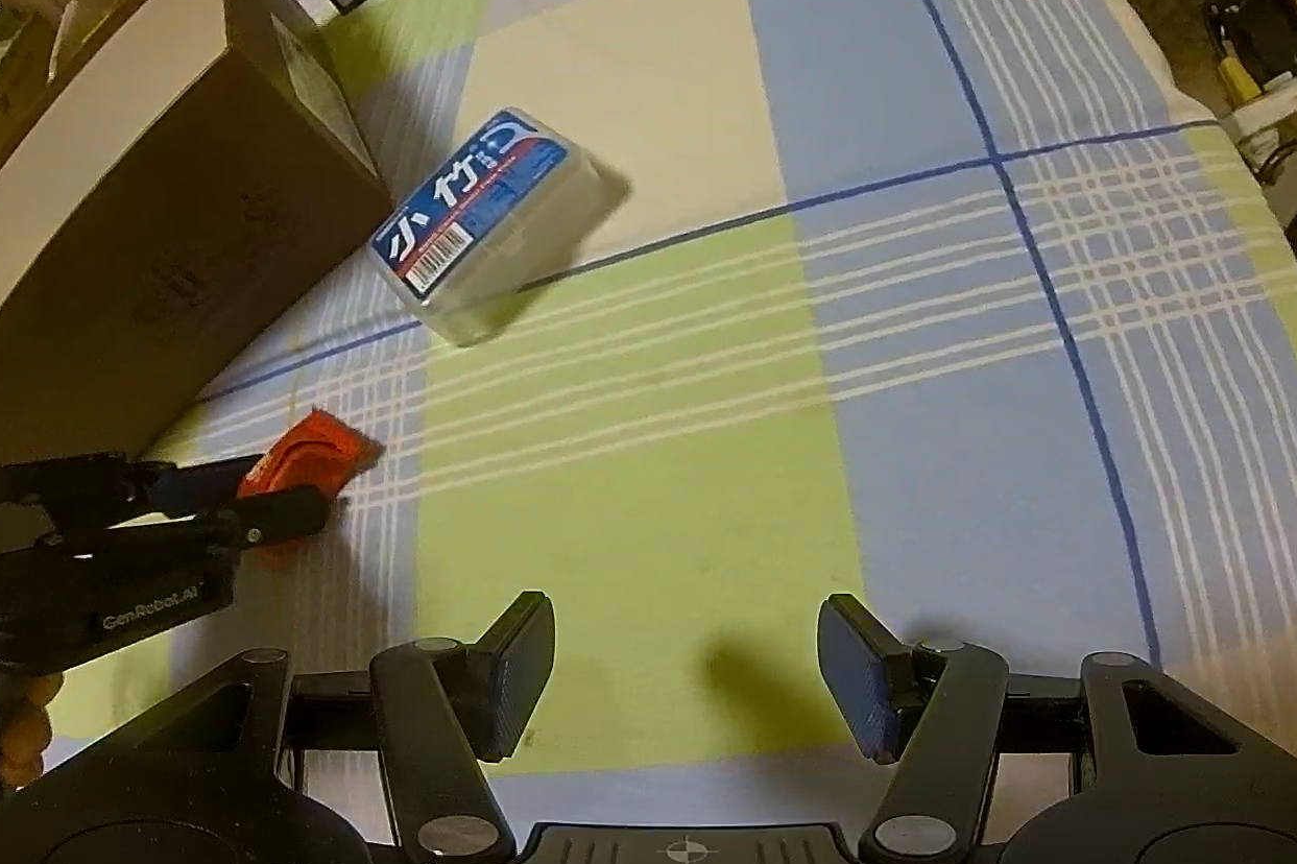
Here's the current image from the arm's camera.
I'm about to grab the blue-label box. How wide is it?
roughly 0.085 m
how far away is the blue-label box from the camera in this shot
I'd say 0.269 m.
